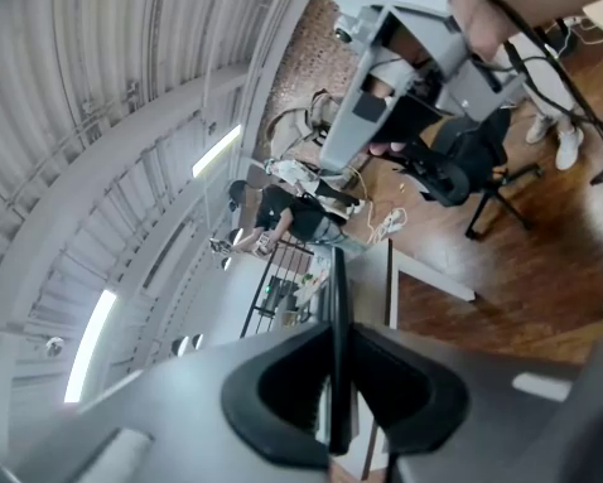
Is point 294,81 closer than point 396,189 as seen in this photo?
No

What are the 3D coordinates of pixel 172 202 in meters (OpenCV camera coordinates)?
(-2.276, -0.651, 3.057)

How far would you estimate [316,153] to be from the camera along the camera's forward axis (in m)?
3.780

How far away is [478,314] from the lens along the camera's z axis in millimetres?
740

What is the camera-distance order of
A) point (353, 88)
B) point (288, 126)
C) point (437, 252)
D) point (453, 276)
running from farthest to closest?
point (437, 252) > point (453, 276) > point (288, 126) > point (353, 88)

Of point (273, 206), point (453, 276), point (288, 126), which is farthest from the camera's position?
point (273, 206)

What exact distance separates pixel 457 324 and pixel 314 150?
3846 millimetres

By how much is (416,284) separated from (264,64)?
153.94 inches

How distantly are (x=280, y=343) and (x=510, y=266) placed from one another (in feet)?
4.119

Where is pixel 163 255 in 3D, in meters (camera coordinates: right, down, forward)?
(-2.432, 0.256, 3.068)

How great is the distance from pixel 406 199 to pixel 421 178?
1.296 metres

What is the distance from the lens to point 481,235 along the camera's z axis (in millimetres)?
889

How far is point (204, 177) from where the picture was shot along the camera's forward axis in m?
3.105

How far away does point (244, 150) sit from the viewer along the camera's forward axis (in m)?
4.113

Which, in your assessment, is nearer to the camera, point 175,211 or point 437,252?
point 437,252

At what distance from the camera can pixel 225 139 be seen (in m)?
2.547

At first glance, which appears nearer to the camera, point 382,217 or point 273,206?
point 273,206

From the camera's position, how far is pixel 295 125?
0.573 m

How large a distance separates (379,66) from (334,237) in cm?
158.7

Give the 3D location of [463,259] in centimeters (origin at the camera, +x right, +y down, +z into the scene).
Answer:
(105.6, 13.1, 97.0)

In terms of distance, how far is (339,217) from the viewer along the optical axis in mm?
3319

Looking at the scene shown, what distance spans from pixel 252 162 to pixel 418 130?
4655 millimetres

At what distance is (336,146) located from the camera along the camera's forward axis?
138 mm
